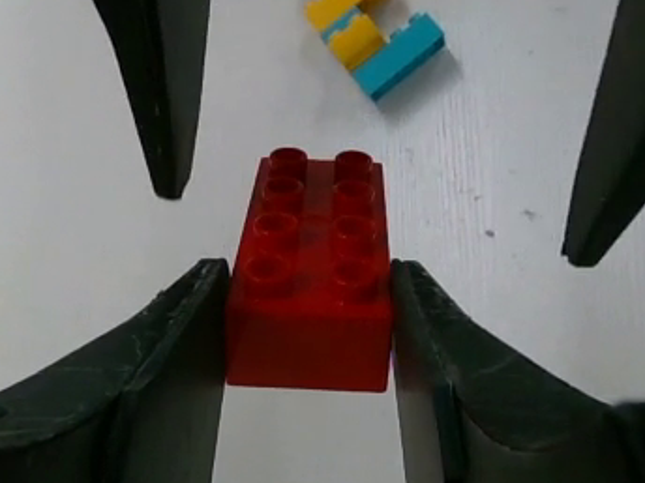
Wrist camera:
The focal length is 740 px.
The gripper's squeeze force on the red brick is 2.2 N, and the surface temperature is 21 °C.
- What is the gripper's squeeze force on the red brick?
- 2.2 N
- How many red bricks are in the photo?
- One
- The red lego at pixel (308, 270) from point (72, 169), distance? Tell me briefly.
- Around 483 mm.
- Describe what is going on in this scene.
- A red toy brick with round studs is held between two dark gripper fingers above a pale surface. Two more dark, pointed parts reach in from the top. Some yellow and blue bricks lie on the surface near the top of the view.
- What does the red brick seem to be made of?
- Plastic
